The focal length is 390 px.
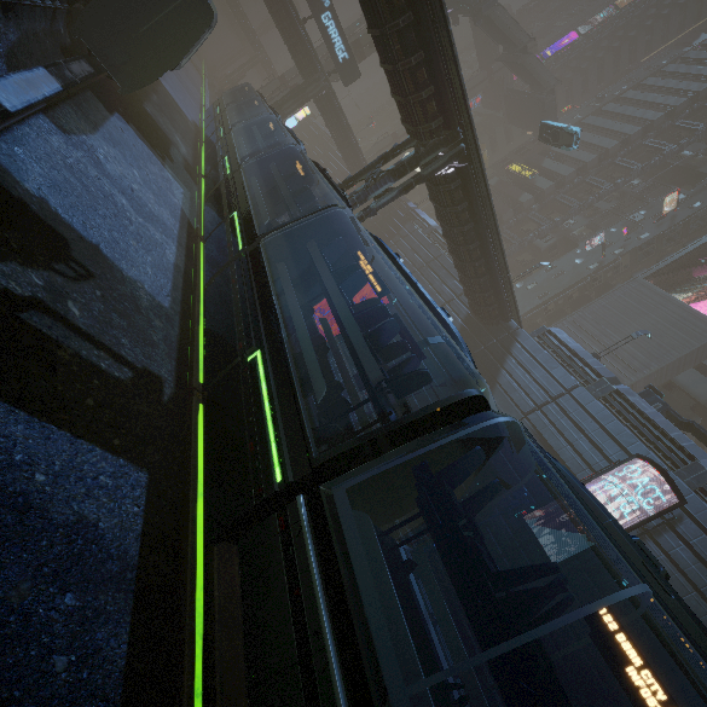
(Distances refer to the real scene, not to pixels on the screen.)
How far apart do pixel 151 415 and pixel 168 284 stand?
5699mm

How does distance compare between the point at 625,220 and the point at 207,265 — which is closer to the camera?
the point at 207,265

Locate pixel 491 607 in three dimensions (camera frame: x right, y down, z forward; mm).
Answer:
(1381, 2546, 3773)

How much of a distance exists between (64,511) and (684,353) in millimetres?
40397

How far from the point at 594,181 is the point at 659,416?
1684 inches

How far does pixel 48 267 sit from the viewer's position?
799cm

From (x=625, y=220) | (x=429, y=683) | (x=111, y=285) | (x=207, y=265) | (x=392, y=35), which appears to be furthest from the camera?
(x=625, y=220)

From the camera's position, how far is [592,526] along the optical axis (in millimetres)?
4547

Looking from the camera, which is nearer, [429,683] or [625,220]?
[429,683]

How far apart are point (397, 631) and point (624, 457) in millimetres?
20096

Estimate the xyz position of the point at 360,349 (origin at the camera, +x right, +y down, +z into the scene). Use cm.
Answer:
(14, -5, 702)

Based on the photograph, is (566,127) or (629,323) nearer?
(566,127)

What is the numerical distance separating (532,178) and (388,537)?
190 feet

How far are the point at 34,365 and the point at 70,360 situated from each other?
74cm

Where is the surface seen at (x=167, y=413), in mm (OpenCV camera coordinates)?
(-4172, 1372, 8703)

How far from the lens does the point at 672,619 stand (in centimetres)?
371

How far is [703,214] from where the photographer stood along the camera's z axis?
41.8 metres

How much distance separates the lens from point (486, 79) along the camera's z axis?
2544 inches

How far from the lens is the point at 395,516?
726 centimetres

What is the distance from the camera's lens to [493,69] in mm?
64185

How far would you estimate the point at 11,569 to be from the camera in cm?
451

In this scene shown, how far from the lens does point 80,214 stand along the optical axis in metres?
10.2

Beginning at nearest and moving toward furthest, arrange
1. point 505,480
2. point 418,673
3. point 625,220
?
point 418,673 < point 505,480 < point 625,220
